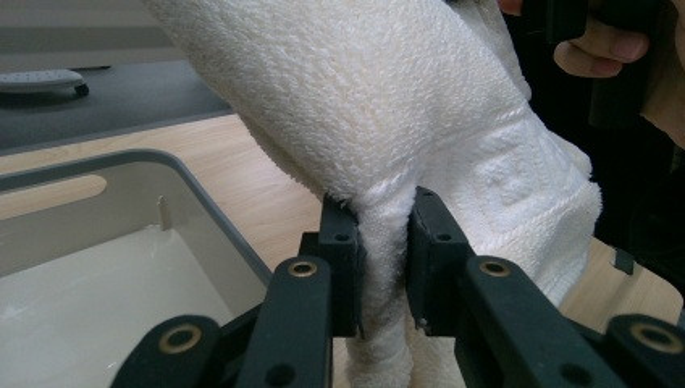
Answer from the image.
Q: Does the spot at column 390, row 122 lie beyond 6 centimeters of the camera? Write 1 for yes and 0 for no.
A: 1
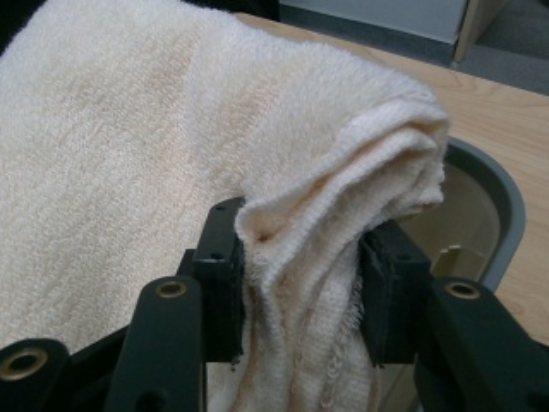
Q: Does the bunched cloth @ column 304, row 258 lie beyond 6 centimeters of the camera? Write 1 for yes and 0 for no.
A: 1
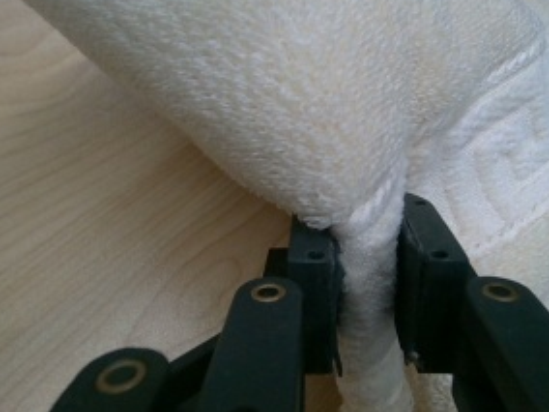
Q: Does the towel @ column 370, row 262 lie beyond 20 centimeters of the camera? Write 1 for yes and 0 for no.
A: 0
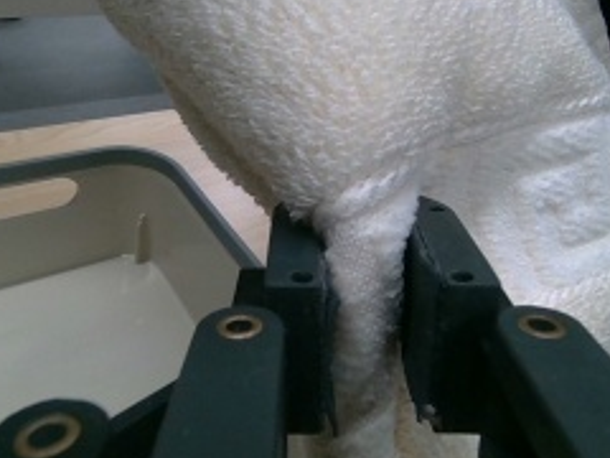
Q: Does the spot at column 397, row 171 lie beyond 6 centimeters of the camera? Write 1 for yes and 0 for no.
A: 1
